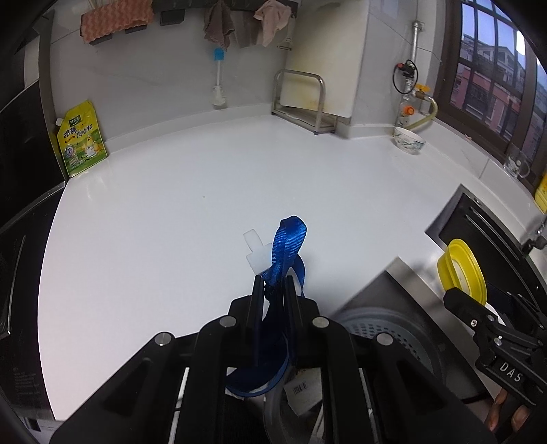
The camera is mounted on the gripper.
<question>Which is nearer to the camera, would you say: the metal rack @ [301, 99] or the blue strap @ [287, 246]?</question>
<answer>the blue strap</answer>
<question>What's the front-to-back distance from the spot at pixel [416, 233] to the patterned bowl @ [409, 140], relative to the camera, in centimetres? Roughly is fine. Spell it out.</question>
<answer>twenty-two centimetres</answer>
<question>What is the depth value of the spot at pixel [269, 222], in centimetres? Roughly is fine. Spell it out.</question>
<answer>twenty-seven centimetres</answer>
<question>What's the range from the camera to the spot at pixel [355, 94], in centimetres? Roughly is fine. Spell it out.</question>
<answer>thirty-nine centimetres</answer>
